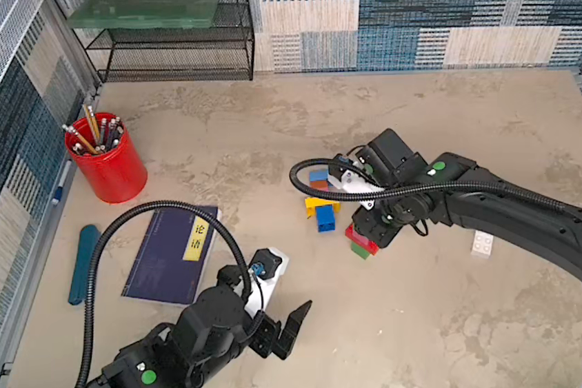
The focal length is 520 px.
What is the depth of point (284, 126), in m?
1.14
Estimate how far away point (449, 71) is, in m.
1.27
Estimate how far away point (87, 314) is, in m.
0.59
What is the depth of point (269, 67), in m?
1.25
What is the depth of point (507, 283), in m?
0.91
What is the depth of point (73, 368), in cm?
56.1
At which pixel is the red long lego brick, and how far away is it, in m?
(374, 249), 0.924 m
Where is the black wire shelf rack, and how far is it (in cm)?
(199, 31), 117.5 cm
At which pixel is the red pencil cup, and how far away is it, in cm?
(98, 143), 97.0 cm
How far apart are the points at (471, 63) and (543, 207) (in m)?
0.76
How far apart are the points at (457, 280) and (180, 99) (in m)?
0.71
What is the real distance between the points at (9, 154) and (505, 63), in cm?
108.3
